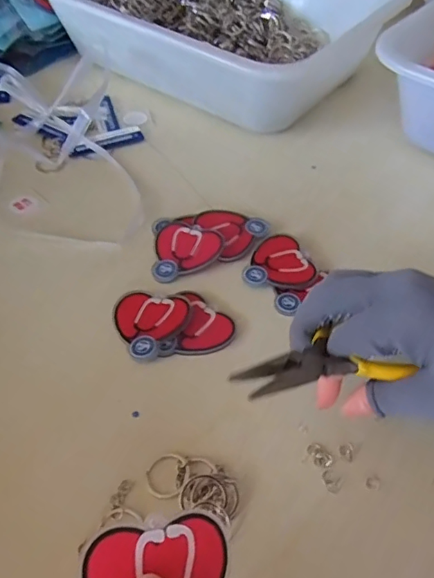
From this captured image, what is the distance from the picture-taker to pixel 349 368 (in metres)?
0.247

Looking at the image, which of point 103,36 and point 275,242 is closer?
point 275,242

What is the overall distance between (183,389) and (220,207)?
0.172 meters

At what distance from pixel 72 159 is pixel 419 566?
1.319 ft

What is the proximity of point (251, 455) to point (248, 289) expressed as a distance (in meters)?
0.121

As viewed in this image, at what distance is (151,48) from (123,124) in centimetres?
7.2

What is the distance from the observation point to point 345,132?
49.0 centimetres

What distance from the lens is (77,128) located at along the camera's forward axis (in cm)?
47.5

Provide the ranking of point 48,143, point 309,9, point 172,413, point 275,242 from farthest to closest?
point 309,9
point 48,143
point 275,242
point 172,413

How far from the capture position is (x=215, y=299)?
13.84 inches

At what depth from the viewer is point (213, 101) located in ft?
1.589

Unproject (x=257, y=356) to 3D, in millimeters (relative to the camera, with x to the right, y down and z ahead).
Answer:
(26, 43, 325)

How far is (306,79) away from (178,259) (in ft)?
0.595

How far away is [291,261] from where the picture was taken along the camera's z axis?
1.209 ft

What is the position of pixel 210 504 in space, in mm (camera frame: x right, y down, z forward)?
(-4, 112, 261)

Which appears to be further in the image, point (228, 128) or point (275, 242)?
point (228, 128)

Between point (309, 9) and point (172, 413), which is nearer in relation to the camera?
point (172, 413)

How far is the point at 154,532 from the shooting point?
0.180 meters

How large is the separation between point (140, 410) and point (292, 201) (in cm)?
21.7

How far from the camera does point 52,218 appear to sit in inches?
16.10

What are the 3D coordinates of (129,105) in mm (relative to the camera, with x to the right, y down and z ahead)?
(-86, -180, 521)

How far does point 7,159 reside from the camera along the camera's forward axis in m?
0.448

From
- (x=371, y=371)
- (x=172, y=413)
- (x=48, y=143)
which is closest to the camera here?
(x=371, y=371)
